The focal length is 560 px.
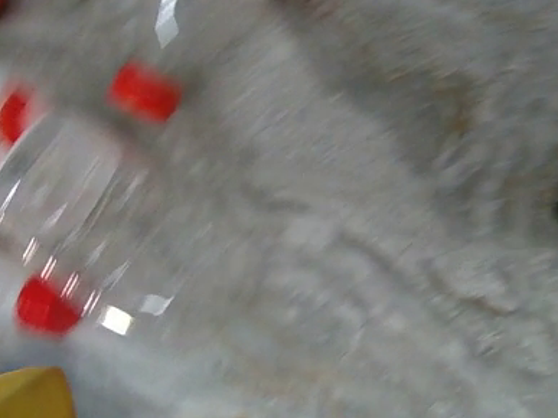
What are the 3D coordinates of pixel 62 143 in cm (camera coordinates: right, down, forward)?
(-9.1, -2.8, 25.0)

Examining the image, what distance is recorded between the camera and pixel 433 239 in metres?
0.235

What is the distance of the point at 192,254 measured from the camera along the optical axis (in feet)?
0.919

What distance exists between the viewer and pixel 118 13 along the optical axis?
329 mm

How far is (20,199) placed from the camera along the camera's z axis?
9.79 inches

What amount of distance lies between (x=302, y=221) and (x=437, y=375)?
0.089 metres

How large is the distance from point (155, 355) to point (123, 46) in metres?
0.169

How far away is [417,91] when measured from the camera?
0.249m

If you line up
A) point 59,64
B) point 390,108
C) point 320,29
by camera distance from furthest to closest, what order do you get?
1. point 59,64
2. point 320,29
3. point 390,108

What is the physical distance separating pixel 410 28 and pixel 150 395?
21.1 cm

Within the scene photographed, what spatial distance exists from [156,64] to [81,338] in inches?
5.79

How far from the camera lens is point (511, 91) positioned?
0.762 feet

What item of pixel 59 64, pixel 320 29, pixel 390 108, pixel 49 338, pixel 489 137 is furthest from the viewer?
pixel 59 64

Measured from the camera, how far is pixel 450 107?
24.2 cm

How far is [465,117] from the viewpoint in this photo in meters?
0.239

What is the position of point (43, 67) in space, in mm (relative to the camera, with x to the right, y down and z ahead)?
(-137, -84, 343)

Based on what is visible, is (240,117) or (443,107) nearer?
(443,107)

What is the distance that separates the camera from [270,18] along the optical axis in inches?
11.34

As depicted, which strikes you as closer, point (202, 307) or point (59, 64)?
point (202, 307)

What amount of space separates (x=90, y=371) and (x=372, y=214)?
0.522ft

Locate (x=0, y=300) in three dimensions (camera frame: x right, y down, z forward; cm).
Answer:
(-12.8, 4.2, 28.0)

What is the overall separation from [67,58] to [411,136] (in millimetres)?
210

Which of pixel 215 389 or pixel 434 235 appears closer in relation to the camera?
pixel 434 235
